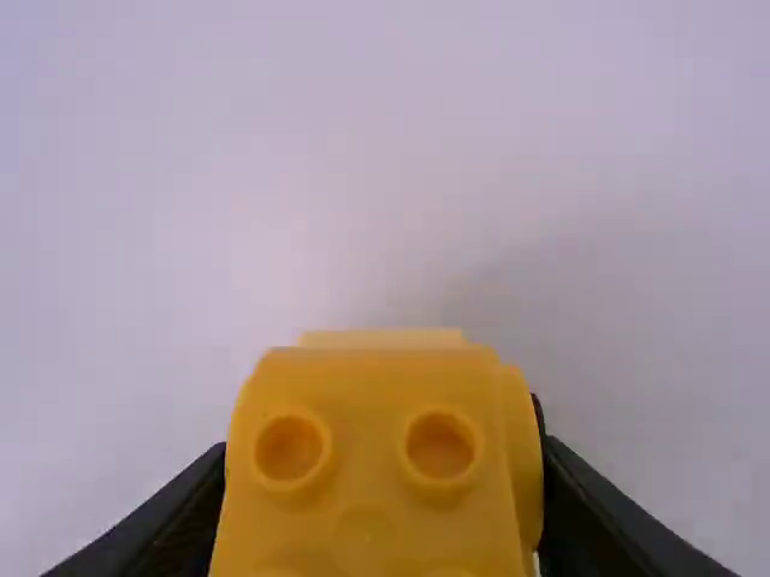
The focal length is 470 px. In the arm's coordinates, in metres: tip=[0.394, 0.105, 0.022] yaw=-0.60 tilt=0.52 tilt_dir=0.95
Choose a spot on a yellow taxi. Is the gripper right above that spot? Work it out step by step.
Yellow taxi: pixel (361, 535)
Going straight down, the gripper lands at: (389, 466)
Offset right in the picture ≈ -0.003 m
Offset up in the picture ≈ 0.001 m
Picture right, in the arm's axes = (cos(yaw), sin(yaw)) = (cos(-0.60), sin(-0.60)) = (0.825, -0.565)
Picture up, in the arm's axes = (-sin(yaw), cos(yaw)) = (0.565, 0.825)
Move = offset right × picture right + offset up × picture up = -0.003 × (0.825, -0.565) + 0.001 × (0.565, 0.825) = (-0.002, 0.003) m
Target = tip + move = (0.394, 0.105) + (-0.002, 0.003) = (0.392, 0.108) m
Length of the move = √((-0.002)² + 0.003²) = 0.004 m
Lined up (within 0.02 m)? 0.004 < 0.02, so yes
